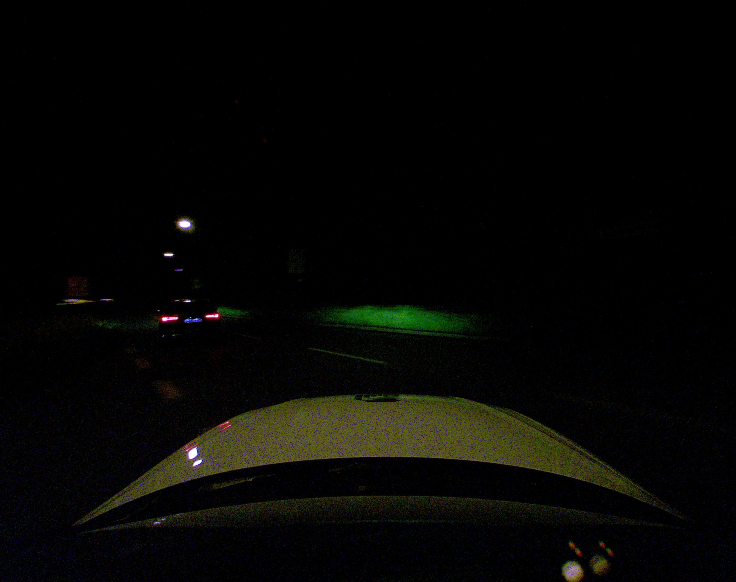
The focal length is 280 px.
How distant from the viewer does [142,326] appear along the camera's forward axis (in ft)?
57.7

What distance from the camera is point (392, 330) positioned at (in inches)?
416

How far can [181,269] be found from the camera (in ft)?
197

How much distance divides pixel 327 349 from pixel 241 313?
17026 millimetres

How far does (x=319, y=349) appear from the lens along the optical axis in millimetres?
7773

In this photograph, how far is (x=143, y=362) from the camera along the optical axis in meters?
6.93

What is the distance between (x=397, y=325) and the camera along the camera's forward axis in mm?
10726

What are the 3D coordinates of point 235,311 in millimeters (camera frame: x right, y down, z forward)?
(-11965, 1870, 23994)

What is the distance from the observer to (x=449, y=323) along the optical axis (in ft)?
30.1

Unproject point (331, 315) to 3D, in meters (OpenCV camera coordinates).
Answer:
(-2.10, 1.32, 13.86)

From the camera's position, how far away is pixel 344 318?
12.9 m

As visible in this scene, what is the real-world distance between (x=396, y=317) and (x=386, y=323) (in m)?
0.62

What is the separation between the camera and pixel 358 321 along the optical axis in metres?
12.3

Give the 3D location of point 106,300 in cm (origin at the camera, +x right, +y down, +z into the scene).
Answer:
(-7171, 296, 7402)
